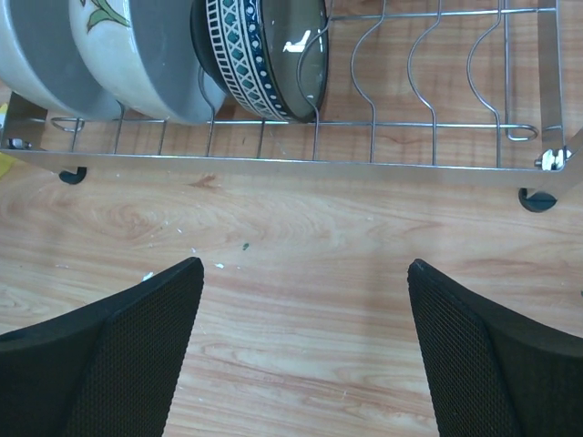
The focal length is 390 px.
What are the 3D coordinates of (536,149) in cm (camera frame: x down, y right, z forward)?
(-4.9, 17.4, 26.4)

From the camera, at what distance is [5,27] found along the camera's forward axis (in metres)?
0.221

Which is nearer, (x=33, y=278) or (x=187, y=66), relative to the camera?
(x=187, y=66)

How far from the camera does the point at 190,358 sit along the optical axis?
0.299 metres

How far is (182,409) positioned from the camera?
29.2 cm

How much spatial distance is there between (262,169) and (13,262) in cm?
24.0

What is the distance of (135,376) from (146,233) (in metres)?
0.247

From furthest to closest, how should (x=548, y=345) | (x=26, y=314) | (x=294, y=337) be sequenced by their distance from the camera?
(x=26, y=314) → (x=294, y=337) → (x=548, y=345)

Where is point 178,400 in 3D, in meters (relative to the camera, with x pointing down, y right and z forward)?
(0.134, -0.082, 0.294)

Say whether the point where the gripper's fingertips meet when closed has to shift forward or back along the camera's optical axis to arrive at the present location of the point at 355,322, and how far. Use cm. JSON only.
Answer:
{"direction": "forward", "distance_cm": 12.3}

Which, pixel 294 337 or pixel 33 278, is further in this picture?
pixel 33 278

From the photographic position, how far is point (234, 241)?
30.9 cm

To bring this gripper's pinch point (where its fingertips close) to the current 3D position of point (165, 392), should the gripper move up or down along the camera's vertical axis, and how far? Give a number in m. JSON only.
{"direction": "down", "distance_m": 0.033}

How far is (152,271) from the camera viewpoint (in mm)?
323

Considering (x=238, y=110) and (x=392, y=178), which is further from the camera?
(x=238, y=110)

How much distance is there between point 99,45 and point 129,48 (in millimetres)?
21

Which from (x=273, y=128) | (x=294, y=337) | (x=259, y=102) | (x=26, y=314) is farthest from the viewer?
(x=26, y=314)

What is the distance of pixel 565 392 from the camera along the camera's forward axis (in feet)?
0.170

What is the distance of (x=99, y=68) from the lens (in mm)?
223

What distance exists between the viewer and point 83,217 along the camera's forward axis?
13.83 inches

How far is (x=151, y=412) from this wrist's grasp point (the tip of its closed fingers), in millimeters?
68

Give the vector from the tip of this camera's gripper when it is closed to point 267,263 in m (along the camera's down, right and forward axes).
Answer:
(0.015, -0.023, 0.150)

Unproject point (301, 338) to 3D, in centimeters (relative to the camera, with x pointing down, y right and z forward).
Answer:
(8.5, 0.8, 28.0)

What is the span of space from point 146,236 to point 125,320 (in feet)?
0.821

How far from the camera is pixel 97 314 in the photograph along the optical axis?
0.093 metres

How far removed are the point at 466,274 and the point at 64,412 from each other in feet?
0.807

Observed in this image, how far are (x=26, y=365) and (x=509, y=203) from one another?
0.914 ft
